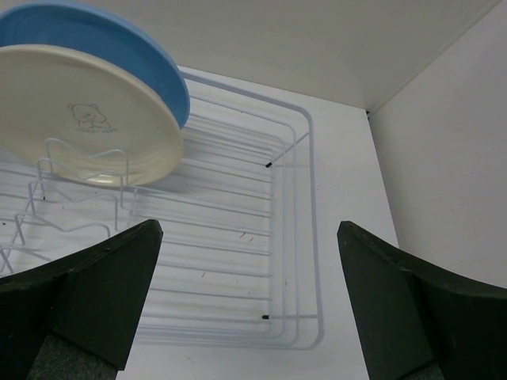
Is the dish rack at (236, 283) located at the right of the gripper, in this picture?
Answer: Nope
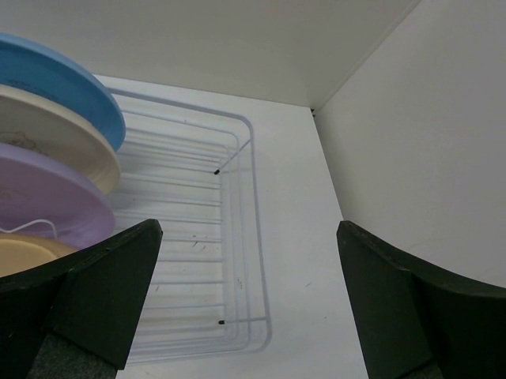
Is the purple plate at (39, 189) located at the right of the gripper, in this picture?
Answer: Nope
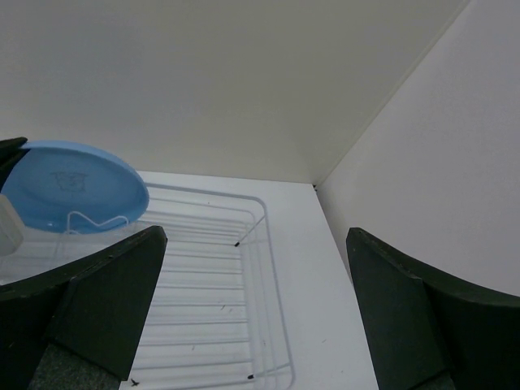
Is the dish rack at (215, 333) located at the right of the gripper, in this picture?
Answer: Nope
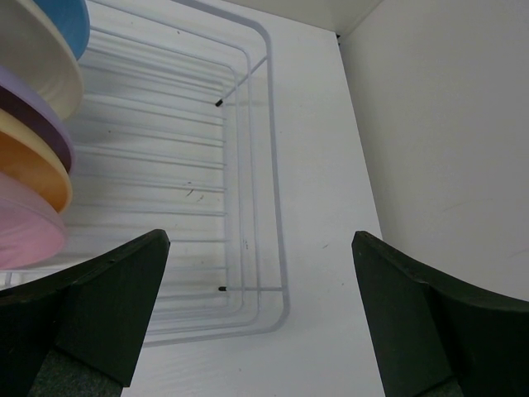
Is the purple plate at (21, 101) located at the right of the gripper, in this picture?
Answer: Nope
